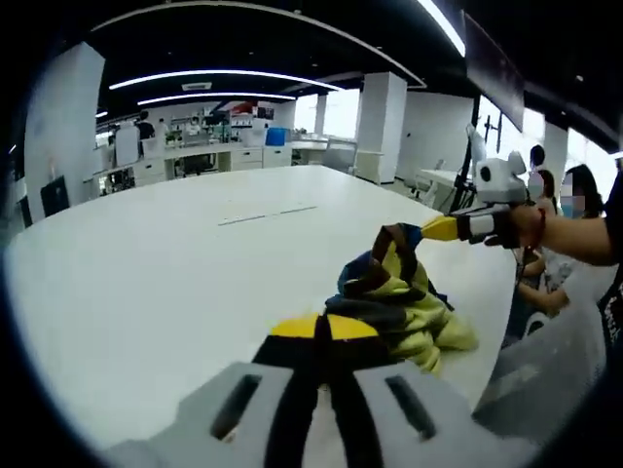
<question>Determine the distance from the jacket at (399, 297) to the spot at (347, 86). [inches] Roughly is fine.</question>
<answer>About 251 in.</answer>
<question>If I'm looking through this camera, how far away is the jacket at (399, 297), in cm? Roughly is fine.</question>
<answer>About 20 cm.</answer>
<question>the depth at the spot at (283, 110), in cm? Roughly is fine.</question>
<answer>About 612 cm.</answer>
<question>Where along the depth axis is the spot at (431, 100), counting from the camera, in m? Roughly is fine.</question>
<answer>About 3.75 m.</answer>
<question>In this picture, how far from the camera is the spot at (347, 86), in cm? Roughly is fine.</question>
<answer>About 489 cm.</answer>
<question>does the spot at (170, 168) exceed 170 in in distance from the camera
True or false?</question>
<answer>False.</answer>
